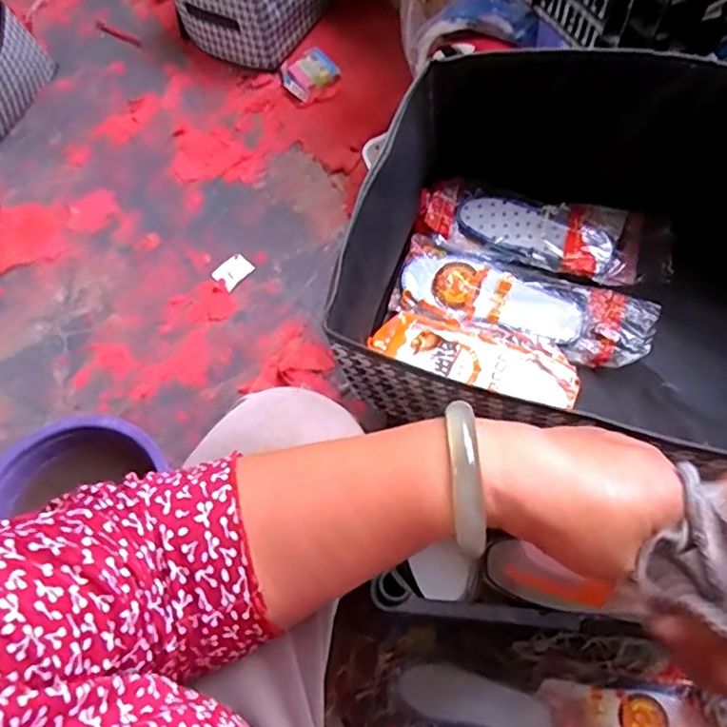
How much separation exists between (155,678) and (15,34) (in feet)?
4.663

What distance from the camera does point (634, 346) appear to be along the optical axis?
1.875 feet

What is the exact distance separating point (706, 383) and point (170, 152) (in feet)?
3.529

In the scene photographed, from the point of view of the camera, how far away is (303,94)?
3.992 ft

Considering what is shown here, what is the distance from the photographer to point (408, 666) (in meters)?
0.727

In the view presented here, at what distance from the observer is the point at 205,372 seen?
101.2cm

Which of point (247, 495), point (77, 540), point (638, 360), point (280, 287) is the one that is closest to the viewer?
point (77, 540)

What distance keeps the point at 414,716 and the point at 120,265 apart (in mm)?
909

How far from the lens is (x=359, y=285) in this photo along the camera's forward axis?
1.627 ft

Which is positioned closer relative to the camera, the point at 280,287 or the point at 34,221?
the point at 280,287

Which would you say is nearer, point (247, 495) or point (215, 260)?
point (247, 495)

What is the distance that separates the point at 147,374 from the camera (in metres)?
1.024

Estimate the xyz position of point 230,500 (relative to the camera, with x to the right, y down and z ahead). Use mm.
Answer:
(-67, 69, 300)

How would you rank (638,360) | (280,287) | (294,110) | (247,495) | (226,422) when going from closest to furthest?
(247,495)
(226,422)
(638,360)
(280,287)
(294,110)

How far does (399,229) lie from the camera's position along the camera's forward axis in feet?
1.898

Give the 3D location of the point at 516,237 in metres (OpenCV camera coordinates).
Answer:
(0.165, -0.136, 0.642)

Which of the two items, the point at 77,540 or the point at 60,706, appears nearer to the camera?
the point at 60,706

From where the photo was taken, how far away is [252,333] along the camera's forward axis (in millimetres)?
1001

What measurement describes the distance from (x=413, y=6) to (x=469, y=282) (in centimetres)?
62.9

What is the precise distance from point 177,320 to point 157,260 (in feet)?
0.509

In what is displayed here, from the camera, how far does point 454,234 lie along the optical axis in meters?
0.657

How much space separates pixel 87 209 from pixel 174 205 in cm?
18.1

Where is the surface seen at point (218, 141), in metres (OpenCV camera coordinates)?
(-0.298, -0.456, 1.223)
